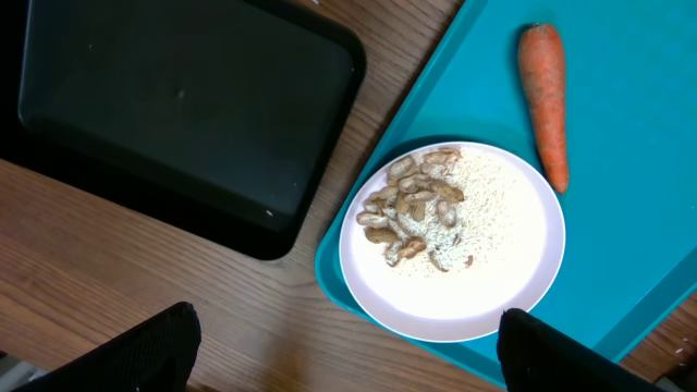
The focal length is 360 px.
left/right distance from the fingertips to the plate at (443, 309)
Use cm.
right by 8.9 centimeters

What is the separation between the fingertips and the black tray at (93, 132), in cm?
about 30.9 centimeters

Aligning with the carrot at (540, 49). Lateral correction? Vertical correction, in cm?
right by 13.0 centimeters and up by 5.7 centimeters

Test item: indicate whether the teal tray at (627, 273) is located left or right of the gripper.
right

How far forward of the tool tip is the teal tray at (627, 273), along the tool axis, in cm?
about 18.4 centimeters

What's the along-axis gap between the gripper tips and the carrot, in cm?
about 18.7 centimeters

Determine the axial distance between the fingertips and the plate at (443, 309). Use cm.
about 18.0 centimeters

